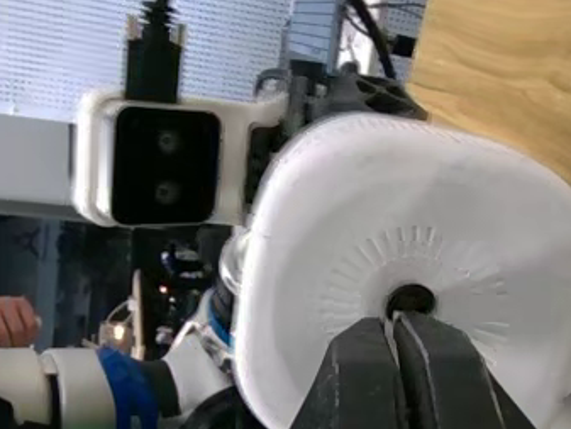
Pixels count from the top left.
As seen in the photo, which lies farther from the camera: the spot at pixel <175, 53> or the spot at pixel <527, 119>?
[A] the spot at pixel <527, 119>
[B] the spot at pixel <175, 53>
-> A
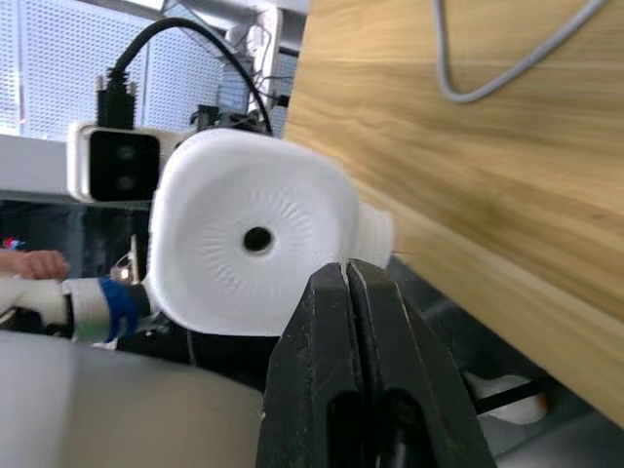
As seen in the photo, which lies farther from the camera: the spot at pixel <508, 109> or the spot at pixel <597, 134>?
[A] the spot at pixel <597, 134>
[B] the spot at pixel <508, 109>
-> B
